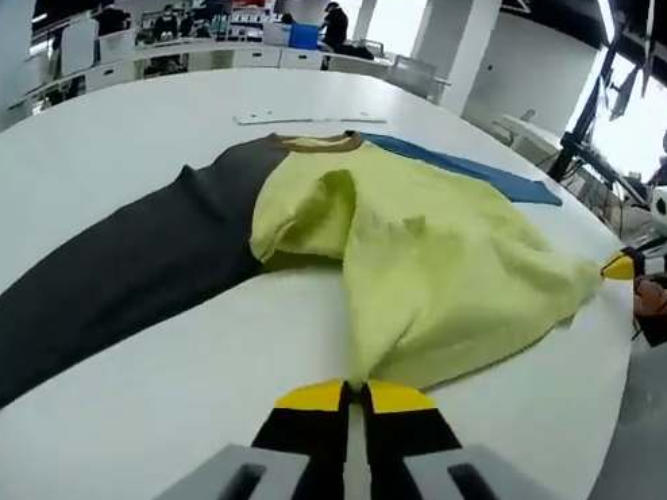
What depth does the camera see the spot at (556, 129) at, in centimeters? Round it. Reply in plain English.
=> The spot at (556, 129) sits 315 centimeters from the camera.
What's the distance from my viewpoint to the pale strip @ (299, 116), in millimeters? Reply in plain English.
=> The pale strip @ (299, 116) has a depth from the camera of 443 millimeters.
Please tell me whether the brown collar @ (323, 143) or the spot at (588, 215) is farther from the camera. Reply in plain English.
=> Out of the brown collar @ (323, 143) and the spot at (588, 215), the one further from the camera is the spot at (588, 215).
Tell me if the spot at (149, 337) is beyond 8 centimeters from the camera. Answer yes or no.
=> Yes
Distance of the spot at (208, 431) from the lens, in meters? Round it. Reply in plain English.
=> Along the camera's viewing axis, the spot at (208, 431) is 0.11 meters out.
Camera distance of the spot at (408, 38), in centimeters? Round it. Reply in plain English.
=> The spot at (408, 38) appears at a camera distance of 401 centimeters.
